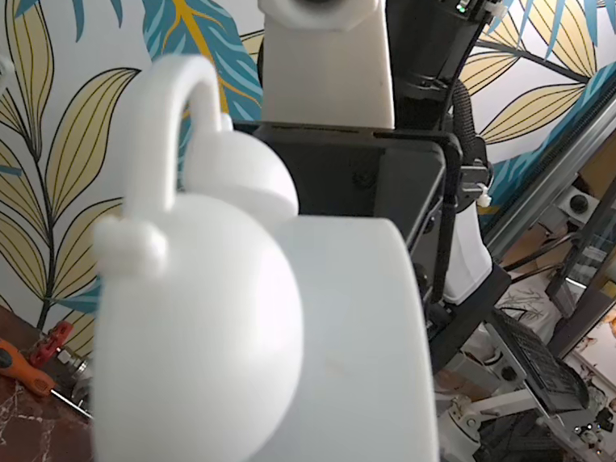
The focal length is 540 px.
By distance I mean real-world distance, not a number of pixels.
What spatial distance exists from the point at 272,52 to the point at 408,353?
0.439ft

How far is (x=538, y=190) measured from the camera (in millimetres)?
794

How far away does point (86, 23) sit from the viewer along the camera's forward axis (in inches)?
25.12

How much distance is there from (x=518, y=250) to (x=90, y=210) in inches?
24.67

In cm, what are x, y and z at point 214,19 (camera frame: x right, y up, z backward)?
(-11.9, 24.6, -66.1)

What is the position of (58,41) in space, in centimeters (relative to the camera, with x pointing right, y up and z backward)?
(-30.8, 21.8, -63.9)

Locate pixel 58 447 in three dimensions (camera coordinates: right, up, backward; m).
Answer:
(-0.275, -0.220, -0.582)

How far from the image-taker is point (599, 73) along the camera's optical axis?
0.778 m

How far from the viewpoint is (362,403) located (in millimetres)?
74

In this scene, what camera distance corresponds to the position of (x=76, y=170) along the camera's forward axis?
0.694 m

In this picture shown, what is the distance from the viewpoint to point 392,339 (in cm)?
7.8

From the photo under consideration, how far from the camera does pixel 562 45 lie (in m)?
0.751

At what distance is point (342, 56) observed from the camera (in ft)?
0.597

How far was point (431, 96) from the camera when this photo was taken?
261mm
